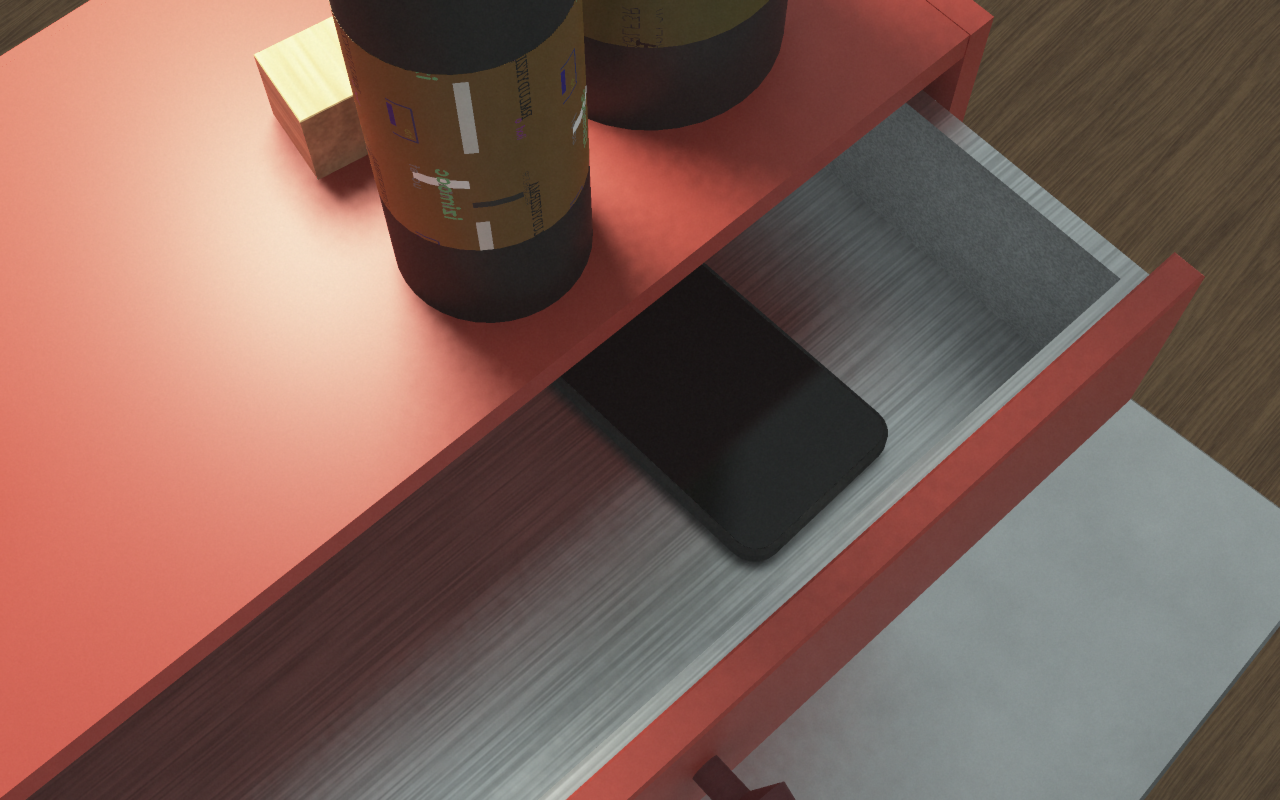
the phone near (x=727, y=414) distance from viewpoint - 55.3 cm.
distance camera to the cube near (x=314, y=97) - 46.7 cm.
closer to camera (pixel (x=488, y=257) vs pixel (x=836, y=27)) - Pixel (x=488, y=257).
